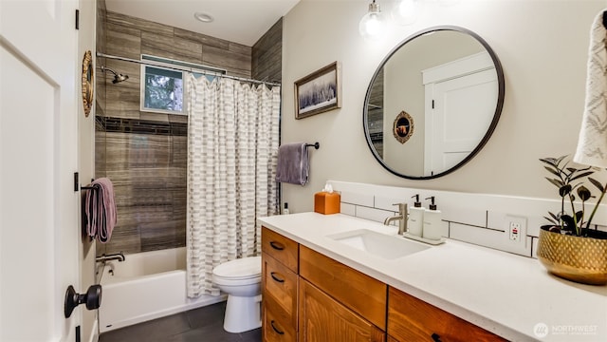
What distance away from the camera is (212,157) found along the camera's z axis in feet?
7.57

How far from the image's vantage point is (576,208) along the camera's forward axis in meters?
0.90

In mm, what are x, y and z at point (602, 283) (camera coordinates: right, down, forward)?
(818, 307, 735)

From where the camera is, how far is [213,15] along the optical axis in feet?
8.28

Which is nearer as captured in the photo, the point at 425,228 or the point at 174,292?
the point at 425,228

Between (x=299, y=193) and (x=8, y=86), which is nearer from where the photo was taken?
(x=8, y=86)

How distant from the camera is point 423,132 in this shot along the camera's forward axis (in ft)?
4.57

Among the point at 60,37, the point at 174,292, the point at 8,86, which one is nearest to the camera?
the point at 8,86

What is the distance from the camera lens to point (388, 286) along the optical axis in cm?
85

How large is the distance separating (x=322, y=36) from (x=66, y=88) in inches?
68.8

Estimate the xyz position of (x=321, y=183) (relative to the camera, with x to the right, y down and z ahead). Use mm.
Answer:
(143, 99, 2078)

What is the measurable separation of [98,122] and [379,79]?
2065mm

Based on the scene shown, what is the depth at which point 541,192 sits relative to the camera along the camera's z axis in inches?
38.3

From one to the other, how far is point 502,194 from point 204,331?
6.90ft

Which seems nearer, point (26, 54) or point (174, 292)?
point (26, 54)

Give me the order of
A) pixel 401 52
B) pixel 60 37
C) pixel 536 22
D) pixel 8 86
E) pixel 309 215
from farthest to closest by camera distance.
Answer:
1. pixel 309 215
2. pixel 401 52
3. pixel 536 22
4. pixel 60 37
5. pixel 8 86

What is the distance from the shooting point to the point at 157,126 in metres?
2.73

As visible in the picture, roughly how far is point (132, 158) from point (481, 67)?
2854mm

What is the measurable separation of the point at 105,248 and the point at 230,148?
4.92 feet

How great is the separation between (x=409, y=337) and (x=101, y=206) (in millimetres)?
1438

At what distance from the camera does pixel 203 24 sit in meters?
2.69

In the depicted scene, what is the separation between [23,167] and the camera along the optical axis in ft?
1.54

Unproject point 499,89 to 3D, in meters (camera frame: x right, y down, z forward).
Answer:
(0.79, -0.33, 1.09)
